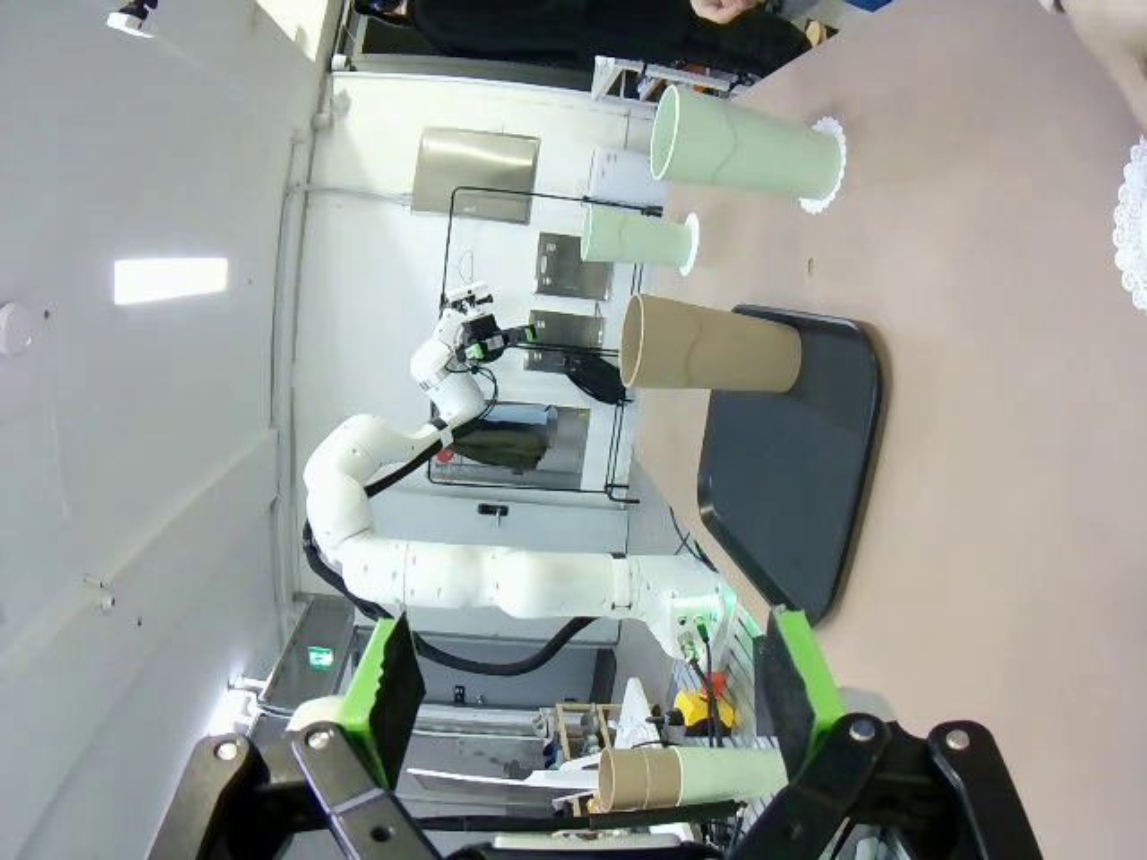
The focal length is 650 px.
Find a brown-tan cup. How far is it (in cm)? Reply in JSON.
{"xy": [678, 344], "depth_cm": 54.6}
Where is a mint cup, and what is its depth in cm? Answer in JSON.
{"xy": [710, 142], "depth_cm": 48.2}
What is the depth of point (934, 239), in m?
0.39
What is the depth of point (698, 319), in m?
0.55
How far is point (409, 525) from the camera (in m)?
4.42
